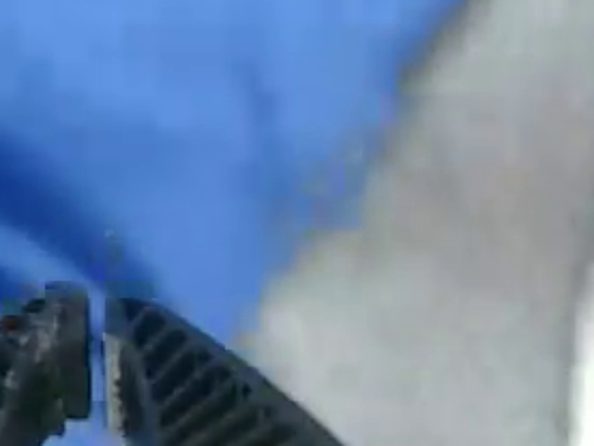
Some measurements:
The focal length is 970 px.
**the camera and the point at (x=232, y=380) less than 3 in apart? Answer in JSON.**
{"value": false}

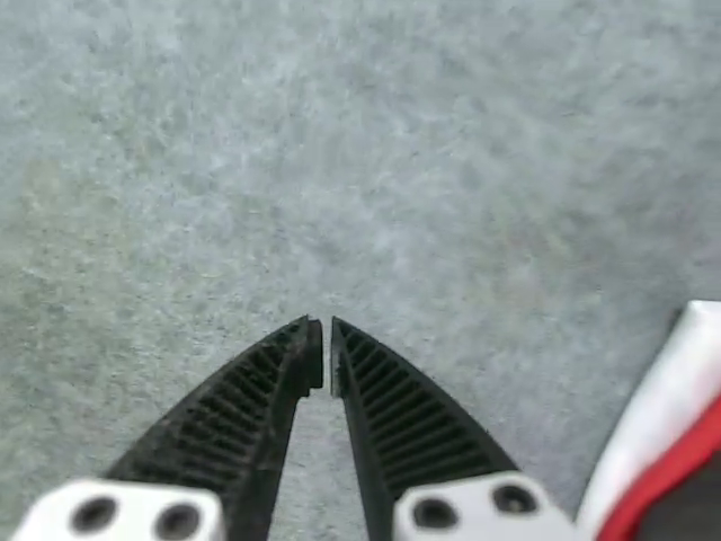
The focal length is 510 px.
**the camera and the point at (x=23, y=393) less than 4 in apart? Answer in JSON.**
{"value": false}

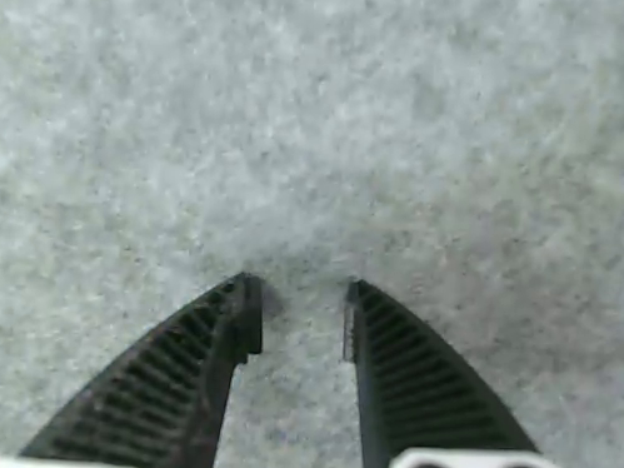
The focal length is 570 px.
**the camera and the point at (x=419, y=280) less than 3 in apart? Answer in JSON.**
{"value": false}

